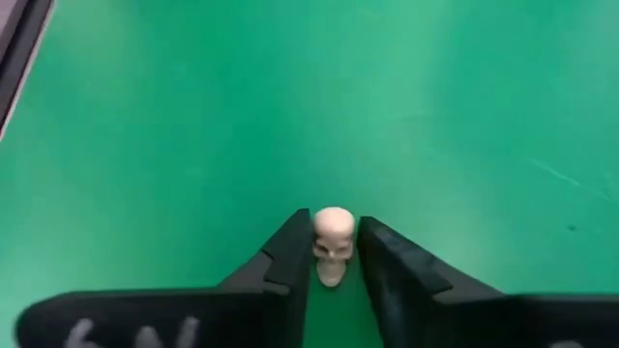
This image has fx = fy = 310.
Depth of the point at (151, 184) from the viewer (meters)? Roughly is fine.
0.12 meters.
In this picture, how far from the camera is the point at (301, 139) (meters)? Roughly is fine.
0.12 meters.
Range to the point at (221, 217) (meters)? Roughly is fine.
0.11 meters.
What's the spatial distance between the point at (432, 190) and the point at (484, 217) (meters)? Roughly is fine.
0.02 meters.
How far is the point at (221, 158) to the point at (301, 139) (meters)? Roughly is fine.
0.03 meters.
